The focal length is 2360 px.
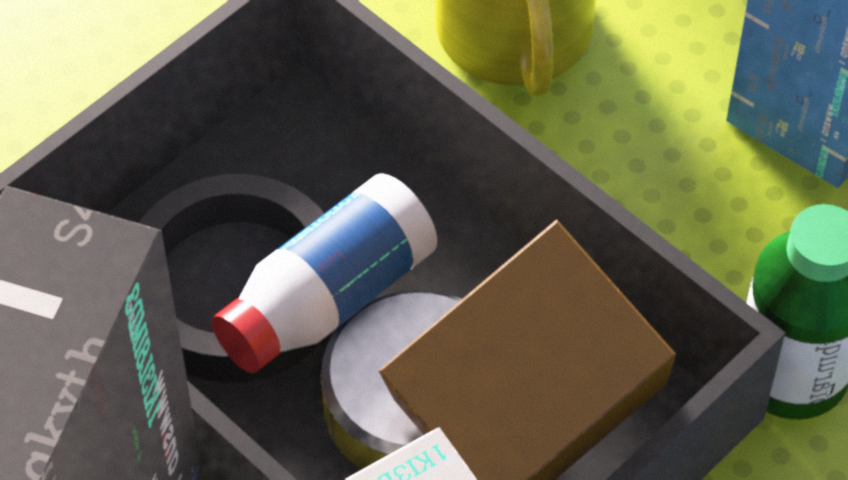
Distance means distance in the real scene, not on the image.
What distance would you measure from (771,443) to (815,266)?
0.365ft

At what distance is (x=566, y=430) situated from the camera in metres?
0.920

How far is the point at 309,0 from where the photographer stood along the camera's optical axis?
1.116 meters

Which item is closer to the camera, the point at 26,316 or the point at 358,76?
the point at 26,316

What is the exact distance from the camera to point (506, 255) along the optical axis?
1103 mm

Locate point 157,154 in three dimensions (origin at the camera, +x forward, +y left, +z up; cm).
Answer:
(111.9, 12.6, 4.1)

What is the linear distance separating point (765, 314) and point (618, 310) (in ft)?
0.339

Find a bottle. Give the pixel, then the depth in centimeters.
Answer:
(327,273), 102.0 centimeters

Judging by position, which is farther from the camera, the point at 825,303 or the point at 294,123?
the point at 294,123

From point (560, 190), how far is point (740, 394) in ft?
0.405

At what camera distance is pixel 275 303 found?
1014mm

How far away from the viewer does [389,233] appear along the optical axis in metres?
1.036

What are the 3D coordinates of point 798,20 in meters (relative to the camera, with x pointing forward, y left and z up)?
(1.057, -0.168, 0.098)

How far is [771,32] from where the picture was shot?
107.6cm

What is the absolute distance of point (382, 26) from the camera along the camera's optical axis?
1087mm

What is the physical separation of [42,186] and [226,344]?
115 millimetres

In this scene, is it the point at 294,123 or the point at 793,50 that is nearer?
the point at 793,50

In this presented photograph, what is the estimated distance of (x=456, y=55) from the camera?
1.162m
